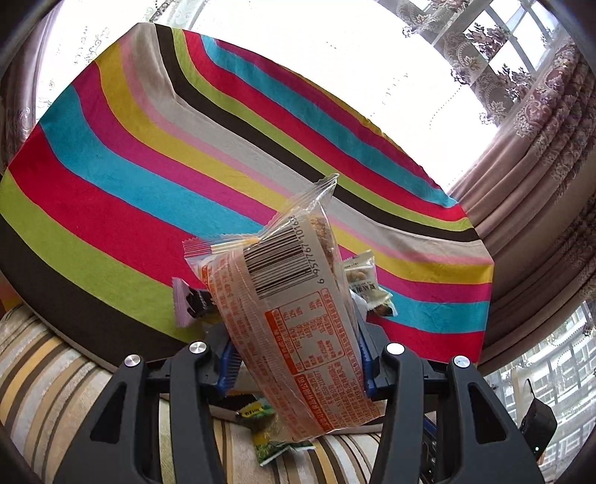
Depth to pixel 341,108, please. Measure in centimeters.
50.3 cm
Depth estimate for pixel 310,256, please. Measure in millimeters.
85 mm
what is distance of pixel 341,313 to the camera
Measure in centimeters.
8.3 cm
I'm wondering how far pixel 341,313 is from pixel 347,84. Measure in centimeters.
60.9 cm
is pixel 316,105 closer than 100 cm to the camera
Yes
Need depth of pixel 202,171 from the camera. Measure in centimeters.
29.4 cm
